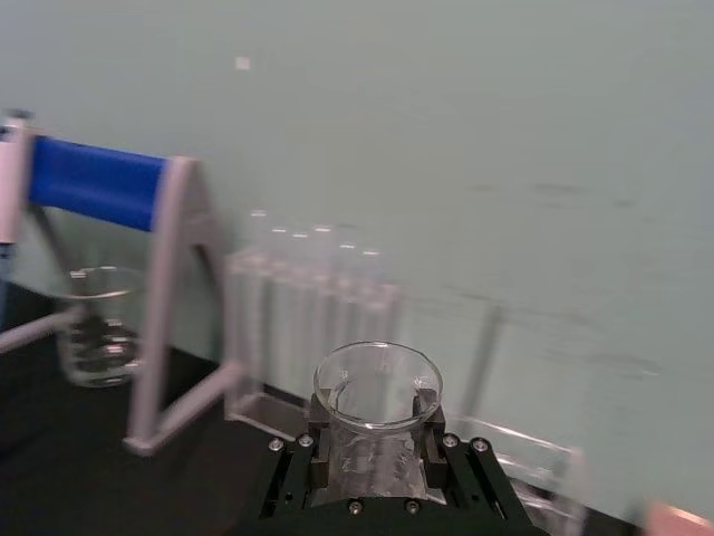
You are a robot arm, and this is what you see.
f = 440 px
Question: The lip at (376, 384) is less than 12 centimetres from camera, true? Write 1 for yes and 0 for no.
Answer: 0

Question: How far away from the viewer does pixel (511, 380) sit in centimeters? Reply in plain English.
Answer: Its depth is about 40.2 centimetres.

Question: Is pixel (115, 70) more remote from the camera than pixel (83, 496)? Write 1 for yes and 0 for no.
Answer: 1

